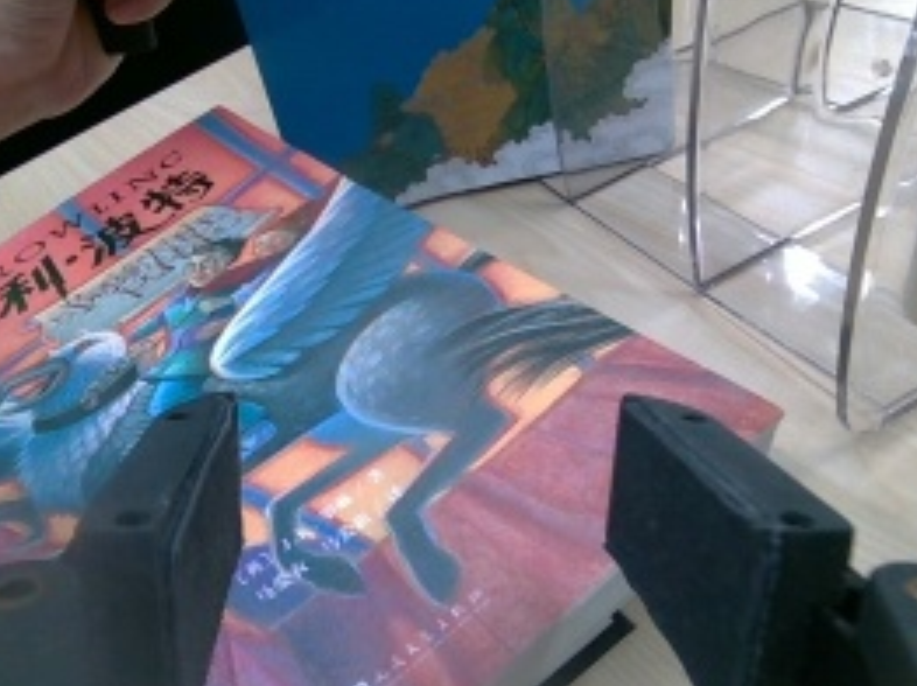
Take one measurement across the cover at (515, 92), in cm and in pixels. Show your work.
Real size: about 18.0 cm
Edges: (267, 92), (670, 92)
Size in the image = 670 - 267 = 403 px
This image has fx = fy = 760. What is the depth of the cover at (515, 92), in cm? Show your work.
Distance from the camera = focal length * real size / size in the image = 760 * 18.0 / 403 = 33.9 cm
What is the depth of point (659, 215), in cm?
31.1
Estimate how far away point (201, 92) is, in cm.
52.5
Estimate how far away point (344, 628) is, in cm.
14.4
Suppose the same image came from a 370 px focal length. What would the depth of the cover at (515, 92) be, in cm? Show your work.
Distance from the camera = focal length * real size / size in the image = 370 * 18.0 / 403 = 16.5 cm
